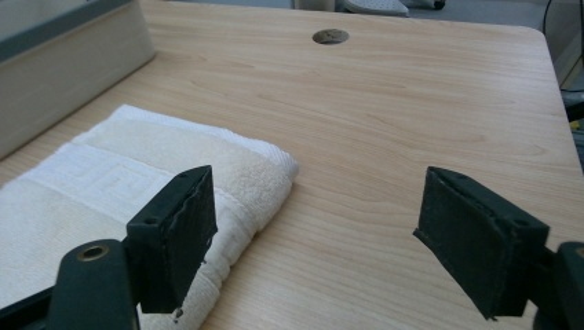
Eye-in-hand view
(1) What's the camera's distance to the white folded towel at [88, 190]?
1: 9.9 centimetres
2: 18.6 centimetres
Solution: 2: 18.6 centimetres
